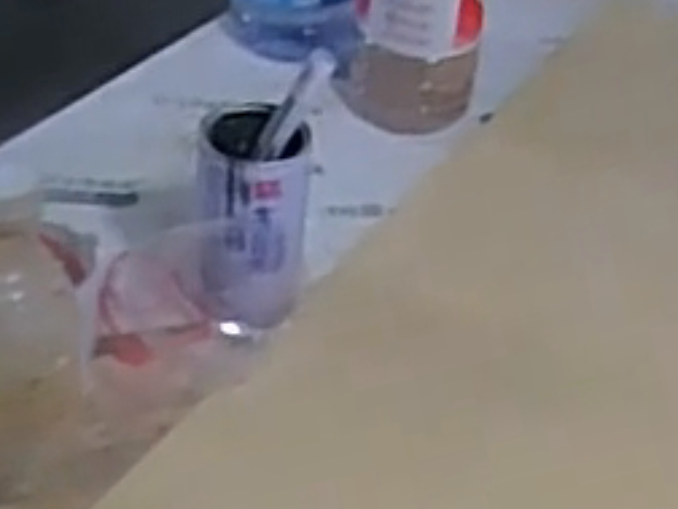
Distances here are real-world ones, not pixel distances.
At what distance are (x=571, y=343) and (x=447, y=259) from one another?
0.082 meters

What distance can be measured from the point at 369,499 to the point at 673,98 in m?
0.505

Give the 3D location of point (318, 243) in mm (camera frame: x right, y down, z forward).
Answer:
(-13, -7, 1032)

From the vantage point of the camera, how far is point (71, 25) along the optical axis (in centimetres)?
217.5

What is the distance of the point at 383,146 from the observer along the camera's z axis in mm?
1121

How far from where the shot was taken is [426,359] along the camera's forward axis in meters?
0.812

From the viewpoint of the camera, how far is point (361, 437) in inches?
31.08

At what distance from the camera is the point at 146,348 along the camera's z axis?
2.916 feet

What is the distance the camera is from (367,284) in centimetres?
83.0

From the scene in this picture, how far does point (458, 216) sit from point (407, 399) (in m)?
0.119

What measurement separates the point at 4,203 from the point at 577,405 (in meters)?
0.314

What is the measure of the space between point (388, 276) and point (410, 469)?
0.110 meters

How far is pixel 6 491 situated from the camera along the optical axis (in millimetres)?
733

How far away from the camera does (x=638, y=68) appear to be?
1.205 m

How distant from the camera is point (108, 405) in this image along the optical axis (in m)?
0.874

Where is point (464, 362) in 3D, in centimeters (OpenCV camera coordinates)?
(6.5, 5.6, 81.1)

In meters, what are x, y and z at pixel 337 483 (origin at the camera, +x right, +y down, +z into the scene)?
(-0.001, 0.115, 0.776)

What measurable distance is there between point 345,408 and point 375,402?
0.016 metres
